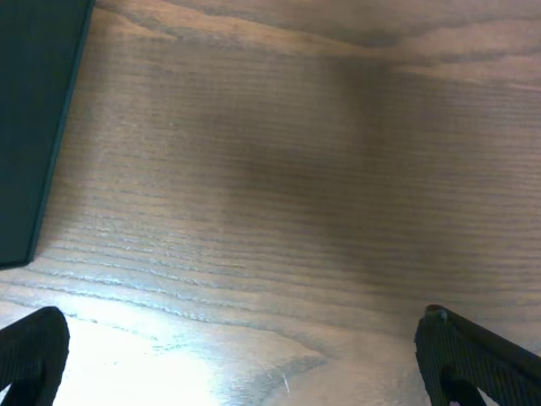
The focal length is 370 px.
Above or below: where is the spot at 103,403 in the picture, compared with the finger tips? Below
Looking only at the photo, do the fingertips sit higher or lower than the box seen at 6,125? Lower
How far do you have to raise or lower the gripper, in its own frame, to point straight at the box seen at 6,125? 3.3 centimetres up
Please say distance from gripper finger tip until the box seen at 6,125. Around 14.9 centimetres
